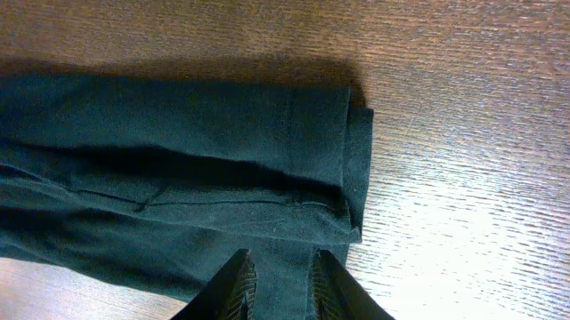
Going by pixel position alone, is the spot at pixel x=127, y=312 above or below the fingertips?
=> Below.
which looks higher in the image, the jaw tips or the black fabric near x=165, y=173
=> The black fabric near x=165, y=173.
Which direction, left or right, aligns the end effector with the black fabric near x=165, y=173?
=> Left.
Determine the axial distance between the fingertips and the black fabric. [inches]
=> 2.4 in.
